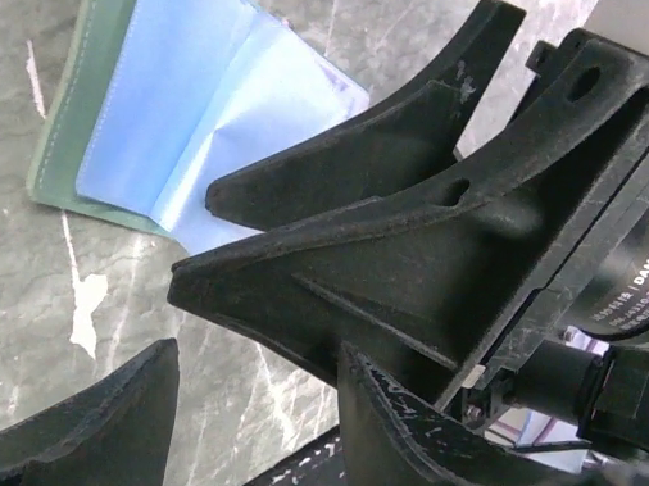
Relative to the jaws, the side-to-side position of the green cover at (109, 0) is 6cm to the left.
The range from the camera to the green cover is 19cm.
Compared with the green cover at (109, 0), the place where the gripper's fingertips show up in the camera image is lower.
